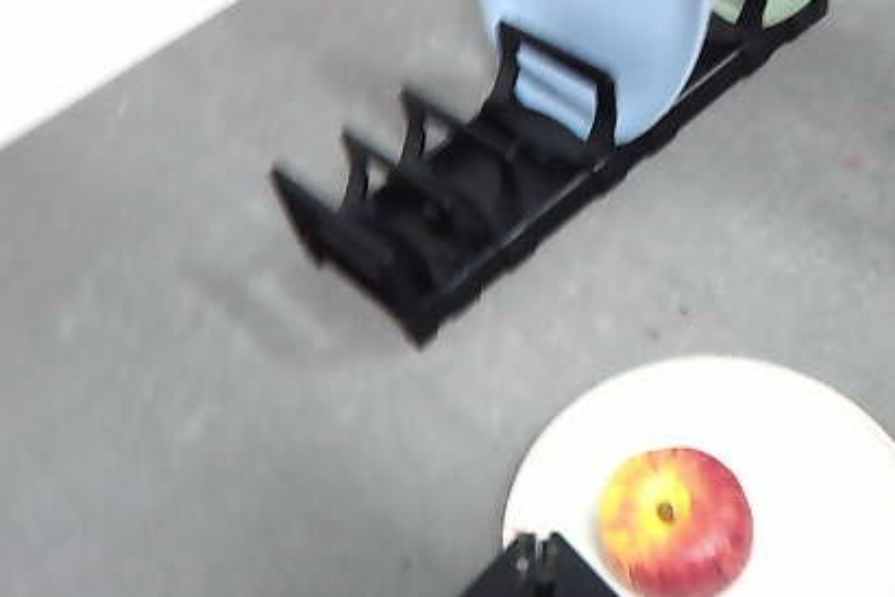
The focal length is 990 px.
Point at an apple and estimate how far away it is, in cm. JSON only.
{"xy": [676, 524], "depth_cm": 45.2}
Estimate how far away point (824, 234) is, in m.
0.59
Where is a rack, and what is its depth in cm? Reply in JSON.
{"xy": [504, 192], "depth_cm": 62.5}
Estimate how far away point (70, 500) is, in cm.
56.9
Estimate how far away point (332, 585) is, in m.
0.51
